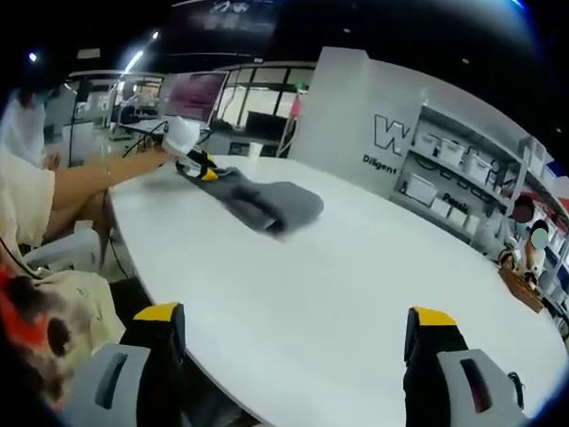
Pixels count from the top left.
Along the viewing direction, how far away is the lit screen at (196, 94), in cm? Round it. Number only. 66
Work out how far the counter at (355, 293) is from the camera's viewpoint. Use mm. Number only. 274
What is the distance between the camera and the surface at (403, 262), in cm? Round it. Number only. 41
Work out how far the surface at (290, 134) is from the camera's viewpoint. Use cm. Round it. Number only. 284
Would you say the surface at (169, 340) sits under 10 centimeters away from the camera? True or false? True.
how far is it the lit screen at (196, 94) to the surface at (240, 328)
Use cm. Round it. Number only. 84
